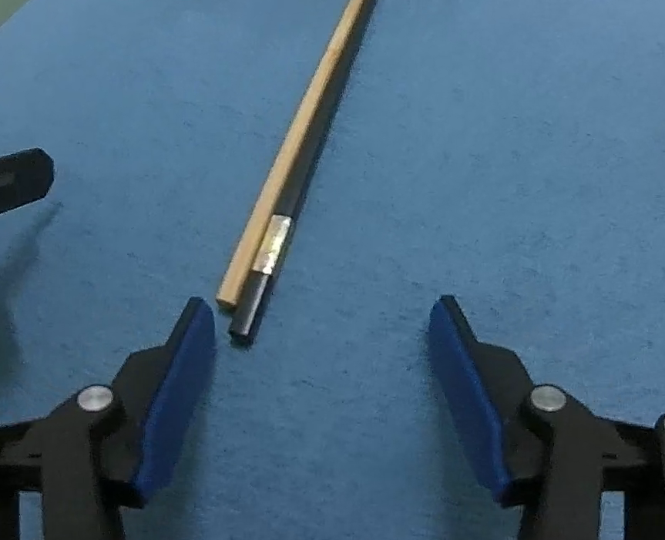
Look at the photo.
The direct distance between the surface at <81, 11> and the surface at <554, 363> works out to 329 millimeters.
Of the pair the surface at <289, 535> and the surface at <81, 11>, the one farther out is the surface at <81, 11>.
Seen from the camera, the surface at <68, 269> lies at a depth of 148 millimeters.
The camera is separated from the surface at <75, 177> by 170 millimeters.
